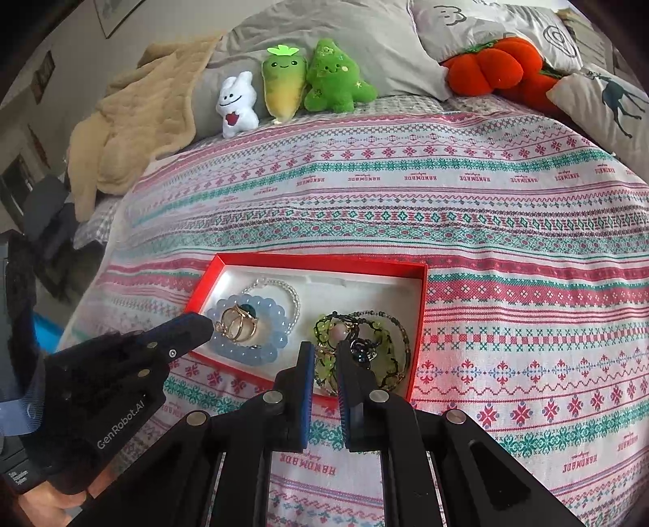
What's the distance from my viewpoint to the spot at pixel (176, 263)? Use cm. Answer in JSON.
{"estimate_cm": 29.3}
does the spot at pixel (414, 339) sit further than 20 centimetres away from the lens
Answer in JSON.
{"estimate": false}
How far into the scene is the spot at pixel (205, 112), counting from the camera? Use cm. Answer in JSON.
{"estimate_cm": 55.1}
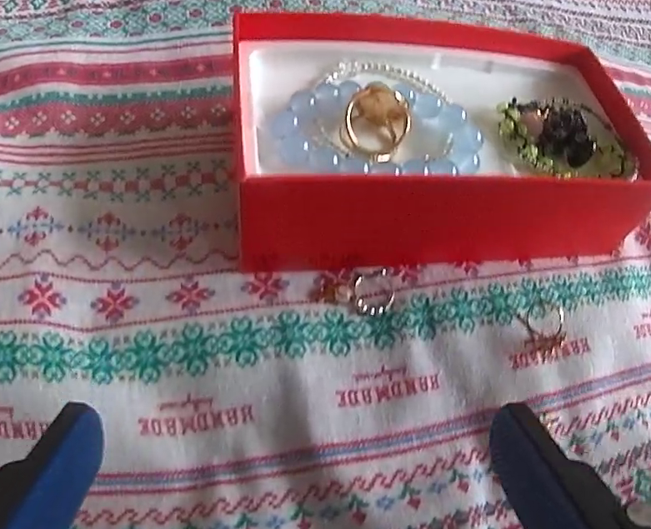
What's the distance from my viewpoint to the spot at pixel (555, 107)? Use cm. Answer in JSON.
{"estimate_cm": 21.5}
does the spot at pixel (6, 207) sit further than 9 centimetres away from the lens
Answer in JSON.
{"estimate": true}
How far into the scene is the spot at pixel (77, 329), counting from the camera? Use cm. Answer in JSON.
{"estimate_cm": 16.8}
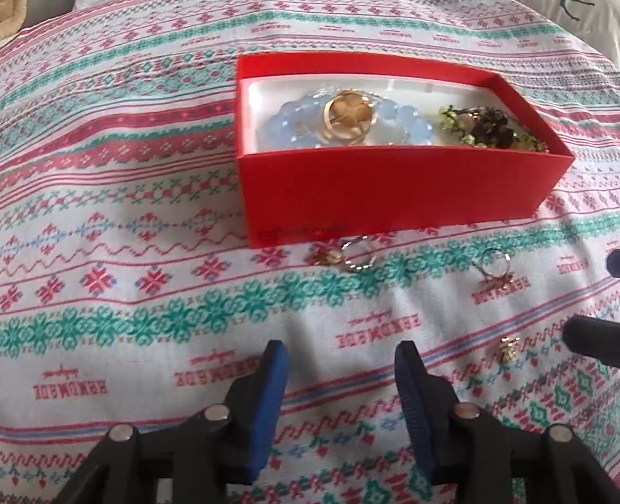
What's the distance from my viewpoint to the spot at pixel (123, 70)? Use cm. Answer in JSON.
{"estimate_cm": 21.6}
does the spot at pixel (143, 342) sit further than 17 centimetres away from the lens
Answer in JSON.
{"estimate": false}
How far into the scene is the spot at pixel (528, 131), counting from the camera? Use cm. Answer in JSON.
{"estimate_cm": 16.3}
